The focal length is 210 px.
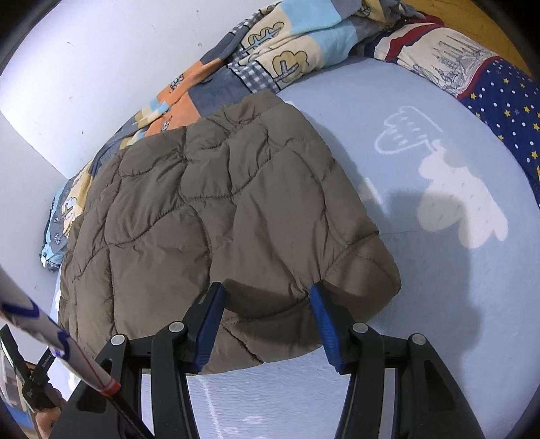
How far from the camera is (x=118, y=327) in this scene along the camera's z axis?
12.7 cm

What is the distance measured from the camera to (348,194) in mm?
124

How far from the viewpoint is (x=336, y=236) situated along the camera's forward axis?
11.6 centimetres

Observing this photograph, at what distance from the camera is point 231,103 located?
36.4cm

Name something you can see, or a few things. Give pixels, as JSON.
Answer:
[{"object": "cloud-print sheet", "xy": [456, 270]}, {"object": "starry navy pillow", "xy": [500, 95]}]

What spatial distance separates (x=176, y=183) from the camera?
16.8 cm

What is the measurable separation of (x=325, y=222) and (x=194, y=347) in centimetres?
9.8

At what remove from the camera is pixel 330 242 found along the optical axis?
0.117 metres

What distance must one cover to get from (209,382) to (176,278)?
0.395 ft

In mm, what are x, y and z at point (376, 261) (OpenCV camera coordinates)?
(63, 17, 104)

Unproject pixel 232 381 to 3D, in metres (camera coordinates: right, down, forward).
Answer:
(-0.031, 0.138, 0.152)

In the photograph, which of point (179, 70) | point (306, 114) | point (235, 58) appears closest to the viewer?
point (306, 114)

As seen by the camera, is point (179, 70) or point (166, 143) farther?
point (179, 70)

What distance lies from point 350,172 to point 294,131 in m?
0.083

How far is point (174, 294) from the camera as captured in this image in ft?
0.422

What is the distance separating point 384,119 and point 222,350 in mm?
323

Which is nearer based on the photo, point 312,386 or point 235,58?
point 312,386

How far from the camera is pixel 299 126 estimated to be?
0.536 ft
